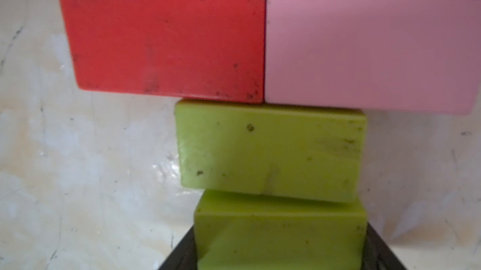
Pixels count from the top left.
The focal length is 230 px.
Operator: I'm curious how long the lime-green wooden block near (287, 151) is. Round it.
Robot: Judging from the image, the lime-green wooden block near (287, 151) is about 0.06 meters long.
Operator: Does the lime-green wooden block near (287, 151) measure wider than 0.012 meters across? Reply YES or NO.
Robot: YES
Operator: How far from the red block near (163, 41) is the pink block near (360, 51)? Round it.
Robot: The direct distance between the pink block near (360, 51) and the red block near (163, 41) works out to 0.06 meters.
